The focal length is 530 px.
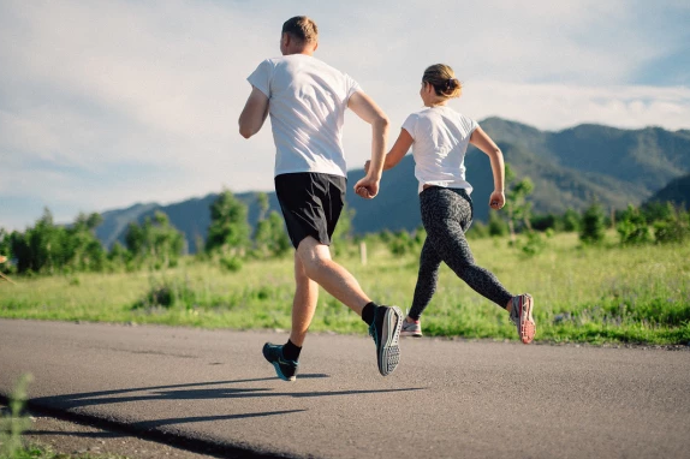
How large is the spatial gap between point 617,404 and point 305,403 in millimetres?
1796

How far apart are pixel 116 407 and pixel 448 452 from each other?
2162mm

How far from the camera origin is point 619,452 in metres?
2.23

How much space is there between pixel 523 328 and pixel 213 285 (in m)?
11.6

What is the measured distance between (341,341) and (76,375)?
8.81ft

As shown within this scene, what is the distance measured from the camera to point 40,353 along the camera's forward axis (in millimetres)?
5651

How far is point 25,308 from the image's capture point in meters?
14.3

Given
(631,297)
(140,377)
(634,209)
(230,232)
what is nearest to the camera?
(140,377)

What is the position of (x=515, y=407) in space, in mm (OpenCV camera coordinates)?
(958, 1005, 2983)

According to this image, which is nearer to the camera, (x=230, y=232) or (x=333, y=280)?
(x=333, y=280)

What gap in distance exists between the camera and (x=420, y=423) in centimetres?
277

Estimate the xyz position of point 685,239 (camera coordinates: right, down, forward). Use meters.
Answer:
(8.66, 0.26, 13.44)

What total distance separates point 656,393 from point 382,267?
19766 millimetres

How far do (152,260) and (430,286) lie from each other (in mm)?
39575

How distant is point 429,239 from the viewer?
4.27 metres

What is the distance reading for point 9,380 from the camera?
169 inches

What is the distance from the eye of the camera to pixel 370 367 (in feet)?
14.3

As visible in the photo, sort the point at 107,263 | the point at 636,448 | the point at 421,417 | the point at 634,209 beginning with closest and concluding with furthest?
the point at 636,448, the point at 421,417, the point at 634,209, the point at 107,263

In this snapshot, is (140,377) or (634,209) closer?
(140,377)

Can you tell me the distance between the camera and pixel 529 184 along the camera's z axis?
61.6ft

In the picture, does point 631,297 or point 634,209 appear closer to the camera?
point 631,297

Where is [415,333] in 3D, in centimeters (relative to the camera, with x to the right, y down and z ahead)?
(63, 93, 473)

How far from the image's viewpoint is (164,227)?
64876 millimetres
